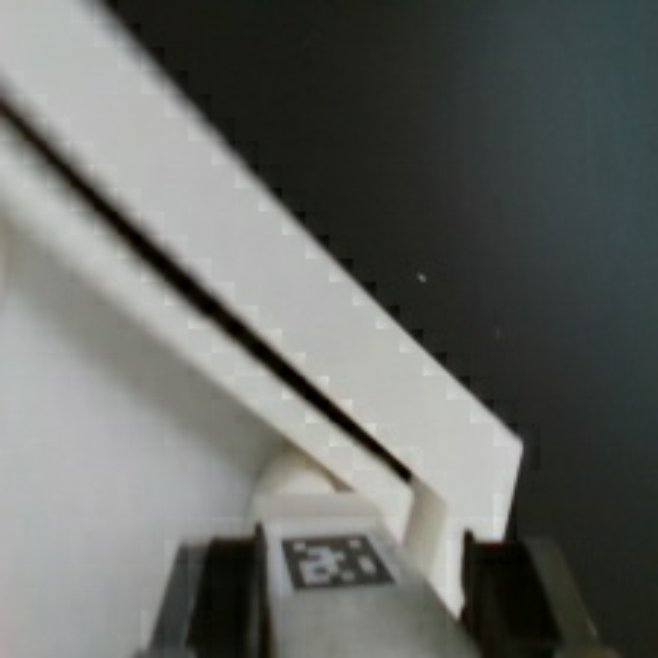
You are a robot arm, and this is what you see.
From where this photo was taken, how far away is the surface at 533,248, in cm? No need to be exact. 18 cm.
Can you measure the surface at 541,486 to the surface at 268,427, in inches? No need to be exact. 4 in.
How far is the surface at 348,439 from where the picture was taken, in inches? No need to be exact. 5 in.
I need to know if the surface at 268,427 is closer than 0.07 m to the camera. Nope.
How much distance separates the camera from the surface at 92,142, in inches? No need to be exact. 5 in.
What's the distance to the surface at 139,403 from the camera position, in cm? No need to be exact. 14 cm.
